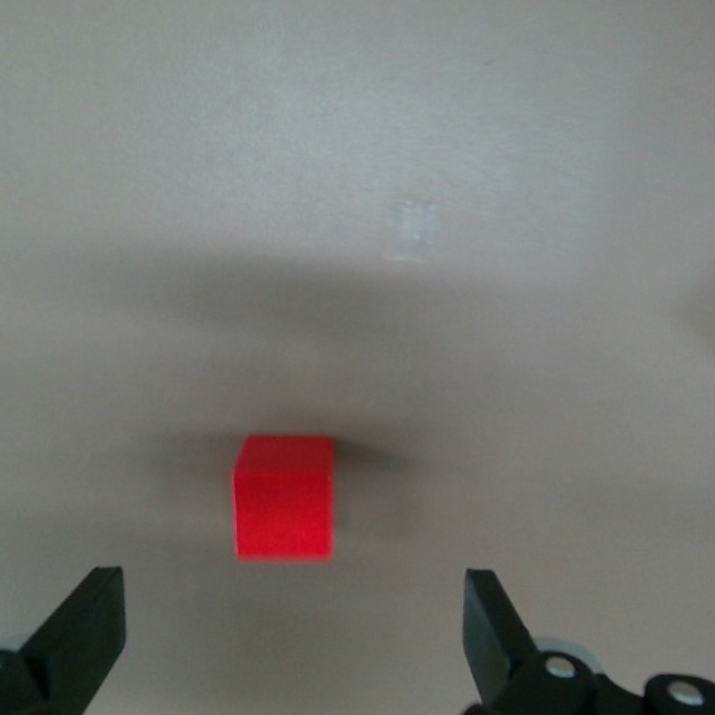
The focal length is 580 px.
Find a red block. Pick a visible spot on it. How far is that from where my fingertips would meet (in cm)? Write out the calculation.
Where the fingertips would meet: at (296, 582), depth ≈ 16.4 cm
Red block: at (285, 496), depth ≈ 28.3 cm
Forward = object depth - fingertip depth = 28.3 - 16.4 = 11.9 cm
Right of the fingertips ≈ -1.3 cm
Down from the fingertips ≈ 0.3 cm
Straight-line distance = sqrt(forward^2 + right^2 + down^2) = sqrt(11.9^2 + (-1.3)^2 + 0.3^2) = 12.0 cm
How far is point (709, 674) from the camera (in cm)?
37.5
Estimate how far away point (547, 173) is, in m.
0.289
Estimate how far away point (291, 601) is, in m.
0.360
